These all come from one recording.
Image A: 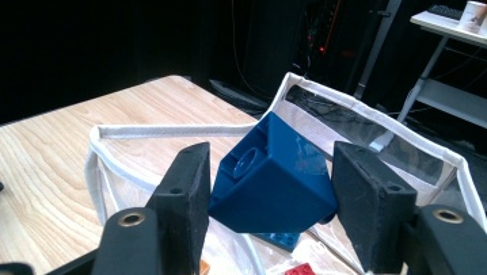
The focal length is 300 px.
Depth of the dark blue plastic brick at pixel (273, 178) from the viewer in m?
0.088 meters
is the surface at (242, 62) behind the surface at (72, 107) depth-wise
yes
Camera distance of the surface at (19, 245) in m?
0.342 meters
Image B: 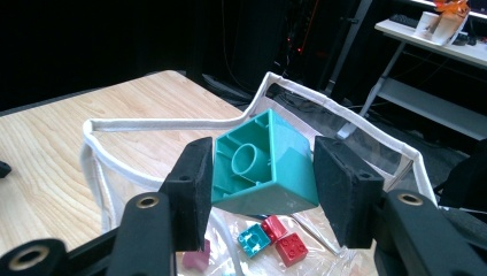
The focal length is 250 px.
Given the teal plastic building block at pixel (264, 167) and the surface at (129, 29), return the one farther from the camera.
the surface at (129, 29)
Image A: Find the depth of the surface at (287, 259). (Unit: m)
0.371 meters
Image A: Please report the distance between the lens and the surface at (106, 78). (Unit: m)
1.471 meters
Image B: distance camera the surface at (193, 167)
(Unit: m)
0.078 meters
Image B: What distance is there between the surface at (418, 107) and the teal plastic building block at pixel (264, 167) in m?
1.962 meters
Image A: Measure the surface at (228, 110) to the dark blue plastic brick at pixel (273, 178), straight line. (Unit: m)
0.555 meters
